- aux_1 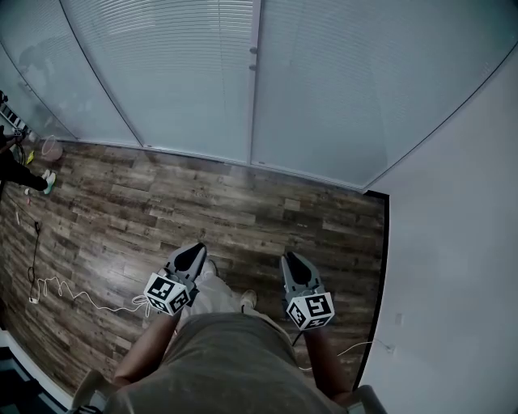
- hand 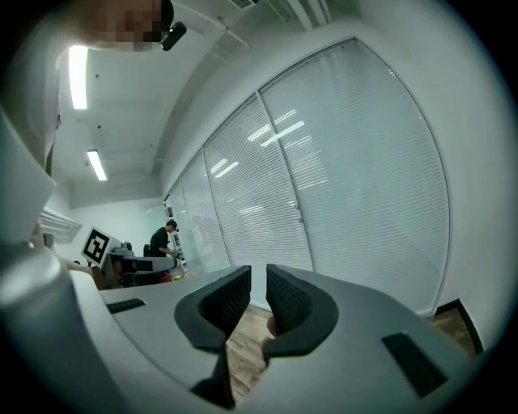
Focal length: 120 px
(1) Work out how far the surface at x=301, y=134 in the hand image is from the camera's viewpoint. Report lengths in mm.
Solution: ~886 millimetres
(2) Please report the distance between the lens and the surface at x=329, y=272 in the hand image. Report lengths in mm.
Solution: ~864 millimetres
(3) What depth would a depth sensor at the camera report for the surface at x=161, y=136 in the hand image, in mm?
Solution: ~2324 millimetres
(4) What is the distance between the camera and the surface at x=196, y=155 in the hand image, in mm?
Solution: ~1918 millimetres
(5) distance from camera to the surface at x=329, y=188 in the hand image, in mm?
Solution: ~825 millimetres
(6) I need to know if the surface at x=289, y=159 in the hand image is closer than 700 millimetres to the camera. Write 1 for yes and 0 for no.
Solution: 0
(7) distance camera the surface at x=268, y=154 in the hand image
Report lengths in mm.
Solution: ~1097 millimetres
